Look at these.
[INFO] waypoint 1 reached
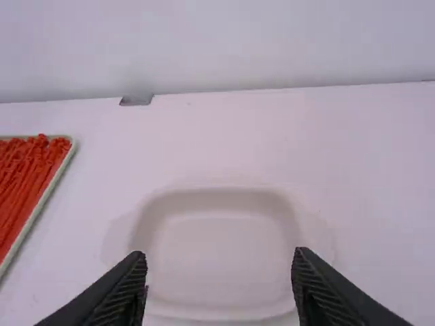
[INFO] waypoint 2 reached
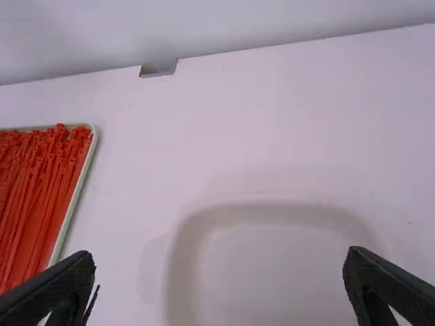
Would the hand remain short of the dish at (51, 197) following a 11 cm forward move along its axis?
Yes.
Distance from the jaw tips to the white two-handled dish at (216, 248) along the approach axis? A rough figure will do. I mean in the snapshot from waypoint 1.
About 17 cm along the axis.
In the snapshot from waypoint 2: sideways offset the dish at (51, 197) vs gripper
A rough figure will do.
It comes to 23 cm left.
